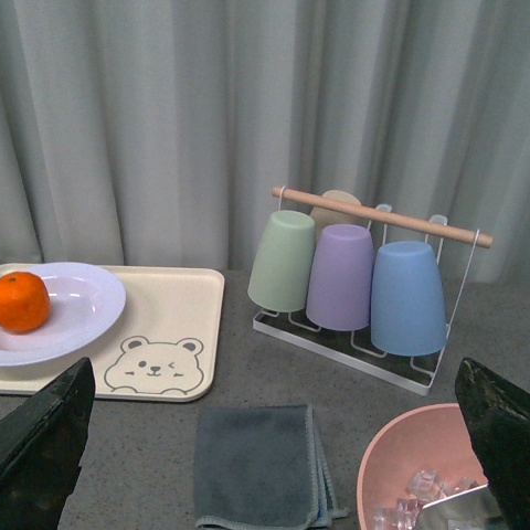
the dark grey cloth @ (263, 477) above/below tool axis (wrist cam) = 29.3 centimetres down
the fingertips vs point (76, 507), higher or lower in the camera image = higher
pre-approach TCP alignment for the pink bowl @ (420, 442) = 14.8 centimetres right, 23.5 centimetres down
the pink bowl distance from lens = 36.2 centimetres
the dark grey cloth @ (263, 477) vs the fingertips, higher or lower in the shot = lower
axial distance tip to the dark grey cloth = 17.5 centimetres
